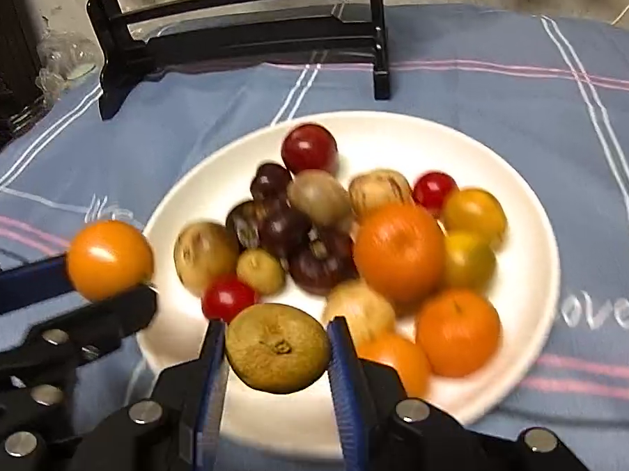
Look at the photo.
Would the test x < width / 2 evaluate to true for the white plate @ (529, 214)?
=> no
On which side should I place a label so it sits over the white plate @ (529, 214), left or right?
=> right
